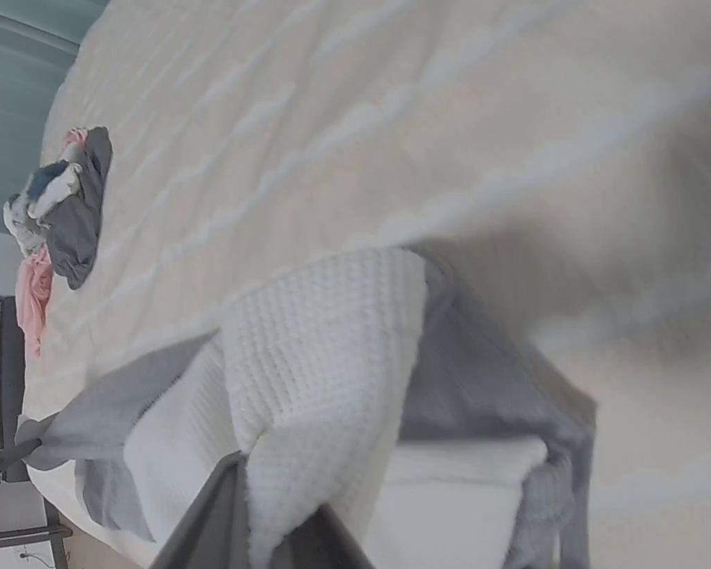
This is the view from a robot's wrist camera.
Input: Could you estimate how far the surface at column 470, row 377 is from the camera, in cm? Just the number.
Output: 17.4
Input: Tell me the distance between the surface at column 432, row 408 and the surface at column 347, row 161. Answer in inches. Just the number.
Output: 6.0
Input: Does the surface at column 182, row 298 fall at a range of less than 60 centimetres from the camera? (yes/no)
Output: Yes
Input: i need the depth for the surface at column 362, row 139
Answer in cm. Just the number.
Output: 22.2
